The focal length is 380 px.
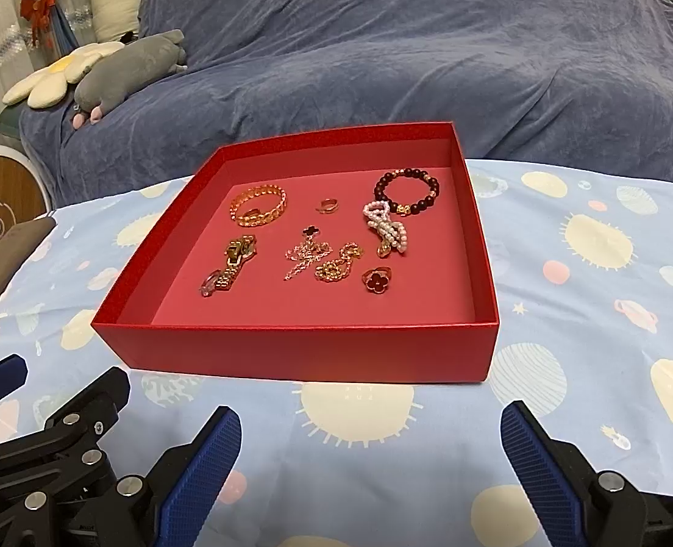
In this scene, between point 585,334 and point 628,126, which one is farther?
point 628,126

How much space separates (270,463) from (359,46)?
0.97 meters

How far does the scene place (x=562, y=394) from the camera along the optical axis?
0.17m

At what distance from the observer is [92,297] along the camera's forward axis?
301 mm

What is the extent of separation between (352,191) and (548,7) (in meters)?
1.07

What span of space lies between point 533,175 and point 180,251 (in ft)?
1.12

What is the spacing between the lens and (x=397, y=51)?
0.77m

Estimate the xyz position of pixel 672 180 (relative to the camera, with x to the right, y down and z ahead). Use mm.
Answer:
(767, -241, 591)

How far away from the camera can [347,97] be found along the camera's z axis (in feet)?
2.40

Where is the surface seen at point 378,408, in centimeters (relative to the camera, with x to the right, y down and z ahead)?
(2.1, 7.0, 18.7)

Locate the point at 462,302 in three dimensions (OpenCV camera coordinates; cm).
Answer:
(7.9, 1.7, 22.5)

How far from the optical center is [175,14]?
3.768 feet

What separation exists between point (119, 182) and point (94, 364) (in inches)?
34.98

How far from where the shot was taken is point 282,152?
1.200 feet

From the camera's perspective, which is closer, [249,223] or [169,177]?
[249,223]

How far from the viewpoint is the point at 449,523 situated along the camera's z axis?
0.447 feet

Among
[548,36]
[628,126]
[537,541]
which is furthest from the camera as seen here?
[548,36]

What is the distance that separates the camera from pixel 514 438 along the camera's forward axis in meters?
0.09

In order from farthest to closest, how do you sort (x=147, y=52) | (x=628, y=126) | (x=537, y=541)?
(x=147, y=52) > (x=628, y=126) > (x=537, y=541)

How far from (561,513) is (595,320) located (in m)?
0.18

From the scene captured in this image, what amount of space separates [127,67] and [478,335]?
1285 millimetres

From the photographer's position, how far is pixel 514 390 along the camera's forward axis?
0.18 m
